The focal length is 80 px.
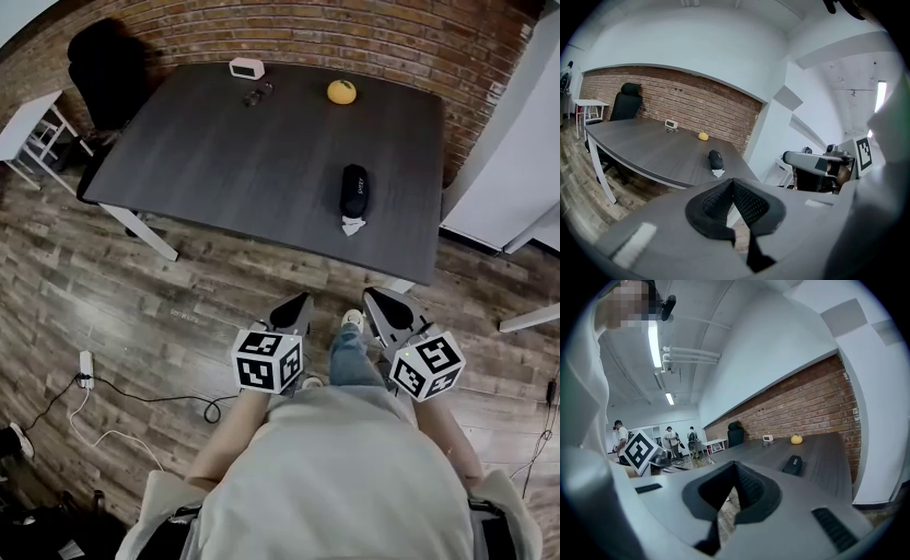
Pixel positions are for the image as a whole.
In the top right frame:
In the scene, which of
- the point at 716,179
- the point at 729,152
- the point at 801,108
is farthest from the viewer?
the point at 801,108

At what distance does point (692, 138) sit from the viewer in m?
0.713

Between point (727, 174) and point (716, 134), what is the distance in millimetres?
711

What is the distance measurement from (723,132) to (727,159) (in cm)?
54.4

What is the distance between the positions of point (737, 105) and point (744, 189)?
3.450 ft

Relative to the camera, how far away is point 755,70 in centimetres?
83.1

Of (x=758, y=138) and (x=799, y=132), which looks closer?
(x=758, y=138)

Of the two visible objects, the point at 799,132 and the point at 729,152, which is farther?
the point at 799,132

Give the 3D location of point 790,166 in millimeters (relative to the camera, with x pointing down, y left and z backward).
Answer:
(381, -753, -931)

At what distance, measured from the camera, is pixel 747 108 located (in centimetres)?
105.8

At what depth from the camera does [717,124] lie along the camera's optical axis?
101.4 centimetres

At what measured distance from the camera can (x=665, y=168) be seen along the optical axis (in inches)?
10.38

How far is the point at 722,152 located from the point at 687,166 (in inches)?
13.88

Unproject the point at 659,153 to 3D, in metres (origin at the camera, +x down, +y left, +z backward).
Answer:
(0.077, 0.358, -0.321)

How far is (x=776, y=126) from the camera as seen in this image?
100.2 centimetres

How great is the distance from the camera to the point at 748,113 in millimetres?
1078

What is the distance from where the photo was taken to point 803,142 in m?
1.518
